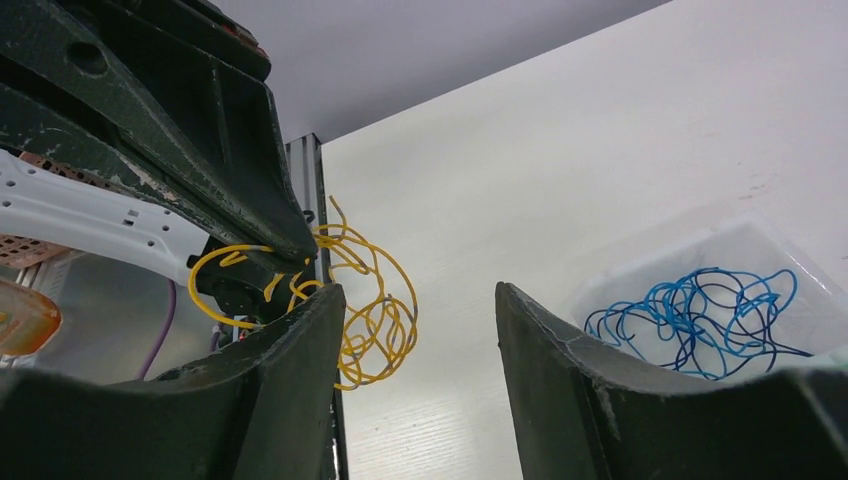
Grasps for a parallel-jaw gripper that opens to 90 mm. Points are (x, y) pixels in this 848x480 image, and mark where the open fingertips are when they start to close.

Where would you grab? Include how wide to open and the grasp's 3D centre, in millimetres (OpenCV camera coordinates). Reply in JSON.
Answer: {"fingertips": [[340, 356], [415, 334]], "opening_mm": 86, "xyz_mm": [-47, 110, 456]}

